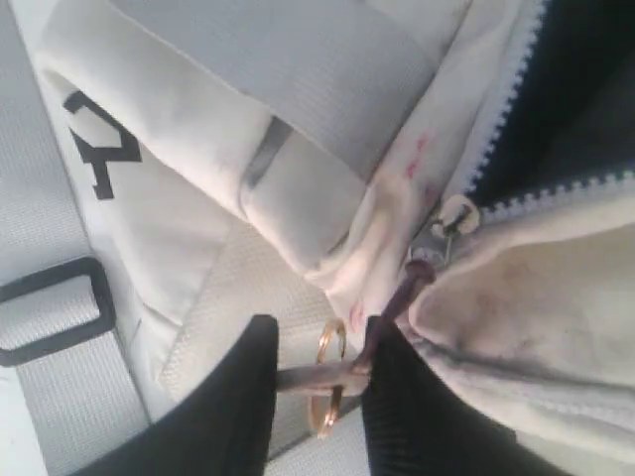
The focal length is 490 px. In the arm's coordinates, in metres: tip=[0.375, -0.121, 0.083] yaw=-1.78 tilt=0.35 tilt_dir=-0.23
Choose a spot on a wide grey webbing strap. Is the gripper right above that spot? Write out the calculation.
Wide grey webbing strap: at (333, 66)
Going straight down, the gripper lands at: (322, 346)
Error right in the image ≈ 0.003 m
Error up in the image ≈ 0.074 m
Image right, in the arm's axes = (cos(yaw), sin(yaw)) = (cos(-1.78), sin(-1.78)) = (-0.208, -0.978)
Image up, in the arm's axes = (-sin(yaw), cos(yaw)) = (0.978, -0.208)
Move = error right · image right + error up · image up = 0.003 · (-0.208, -0.978) + 0.074 · (0.978, -0.208) = (0.072, -0.018) m
Goal = tip + move = (0.375, -0.121) + (0.072, -0.018) = (0.447, -0.139) m
Distance to move = √(0.072² + (-0.018)²) = 0.074 m
Lined up (within 0.02 m)? 0.074 ≥ 0.02, so no
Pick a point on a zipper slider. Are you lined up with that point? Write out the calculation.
Zipper slider: at (457, 218)
Going straight down, the gripper lands at: (322, 346)
Error right in the image ≈ 0.035 m
Error up in the image ≈ 0.032 m
Image right, in the arm's axes = (cos(yaw), sin(yaw)) = (cos(-1.78), sin(-1.78)) = (-0.208, -0.978)
Image up, in the arm's axes = (-sin(yaw), cos(yaw)) = (0.978, -0.208)
Move = error right · image right + error up · image up = 0.035 · (-0.208, -0.978) + 0.032 · (0.978, -0.208) = (0.024, -0.041) m
Goal = tip + move = (0.375, -0.121) + (0.024, -0.041) = (0.399, -0.162) m
Distance to move = √(0.024² + (-0.041)²) = 0.048 m
Lined up (within 0.02 m)? 0.048 ≥ 0.02, so no
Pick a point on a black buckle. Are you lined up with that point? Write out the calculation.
Black buckle: at (84, 267)
Going straight down, the gripper lands at: (322, 346)
Error right in the image ≈ -0.090 m
Error up in the image ≈ 0.011 m
Image right, in the arm's axes = (cos(yaw), sin(yaw)) = (cos(-1.78), sin(-1.78)) = (-0.208, -0.978)
Image up, in the arm's axes = (-sin(yaw), cos(yaw)) = (0.978, -0.208)
Move = error right · image right + error up · image up = -0.090 · (-0.208, -0.978) + 0.011 · (0.978, -0.208) = (0.029, 0.086) m
Goal = tip + move = (0.375, -0.121) + (0.029, 0.086) = (0.404, -0.035) m
Distance to move = √(0.029² + 0.086²) = 0.091 m
Lined up (within 0.02 m)? 0.091 ≥ 0.02, so no
